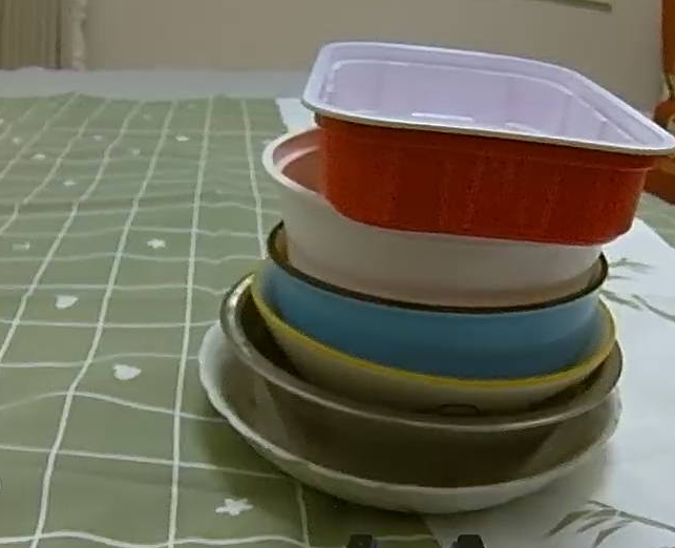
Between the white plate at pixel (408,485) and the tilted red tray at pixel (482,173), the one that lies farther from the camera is the white plate.
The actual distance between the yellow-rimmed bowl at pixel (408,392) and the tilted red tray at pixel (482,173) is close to 3.2 in.
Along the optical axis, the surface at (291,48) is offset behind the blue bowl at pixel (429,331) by 80.6 in.
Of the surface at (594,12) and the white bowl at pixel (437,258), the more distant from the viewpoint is the surface at (594,12).
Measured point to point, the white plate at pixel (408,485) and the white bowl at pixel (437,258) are 3.1 in apart.
